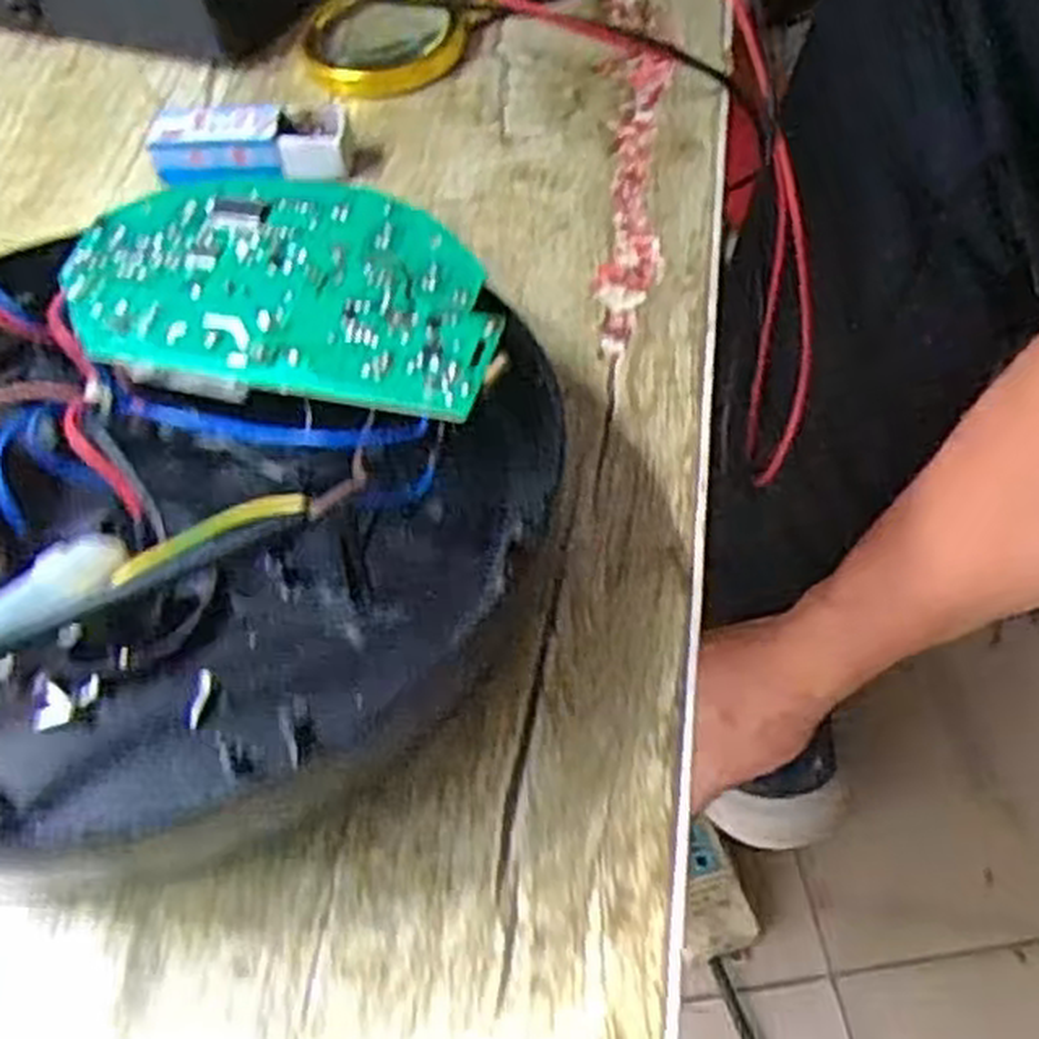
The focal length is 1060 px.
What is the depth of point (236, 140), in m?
0.39
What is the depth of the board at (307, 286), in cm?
30.7
